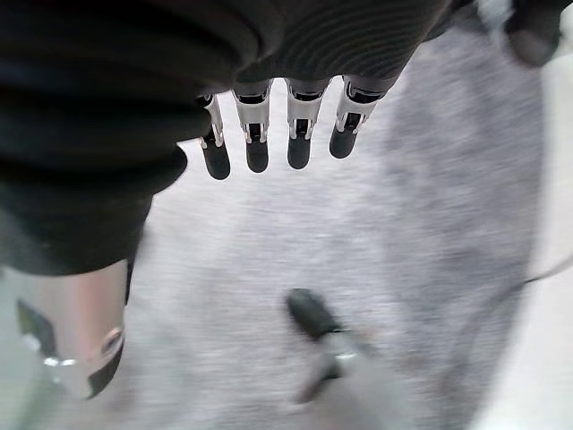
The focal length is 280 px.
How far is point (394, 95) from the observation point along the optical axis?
0.70m

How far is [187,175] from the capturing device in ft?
2.21

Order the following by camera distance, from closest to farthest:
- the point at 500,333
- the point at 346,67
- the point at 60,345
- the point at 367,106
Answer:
the point at 60,345 < the point at 346,67 < the point at 367,106 < the point at 500,333

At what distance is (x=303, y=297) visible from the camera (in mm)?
553

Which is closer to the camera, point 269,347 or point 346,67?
point 346,67

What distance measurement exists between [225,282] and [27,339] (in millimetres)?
539

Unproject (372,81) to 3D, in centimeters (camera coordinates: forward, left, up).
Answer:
(10.3, -3.6, 5.3)

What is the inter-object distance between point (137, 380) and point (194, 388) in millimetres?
114

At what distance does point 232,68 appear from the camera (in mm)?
69

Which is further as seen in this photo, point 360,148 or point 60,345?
point 360,148

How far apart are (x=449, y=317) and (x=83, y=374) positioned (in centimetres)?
61.8

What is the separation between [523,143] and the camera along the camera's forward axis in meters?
0.64

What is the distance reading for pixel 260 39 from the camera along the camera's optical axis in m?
0.07

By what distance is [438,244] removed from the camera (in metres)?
0.59

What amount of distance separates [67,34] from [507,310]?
2.312 feet

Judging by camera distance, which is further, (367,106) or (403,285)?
(403,285)

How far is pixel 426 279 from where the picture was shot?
56.8cm

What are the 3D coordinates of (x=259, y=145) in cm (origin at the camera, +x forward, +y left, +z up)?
(16.6, 0.8, 4.9)

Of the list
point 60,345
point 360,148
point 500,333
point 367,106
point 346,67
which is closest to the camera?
point 60,345

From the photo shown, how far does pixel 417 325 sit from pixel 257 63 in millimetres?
585

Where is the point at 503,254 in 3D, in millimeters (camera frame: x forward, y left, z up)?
(568, -457, -50)

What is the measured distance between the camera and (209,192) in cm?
65.9

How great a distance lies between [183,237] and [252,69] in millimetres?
578
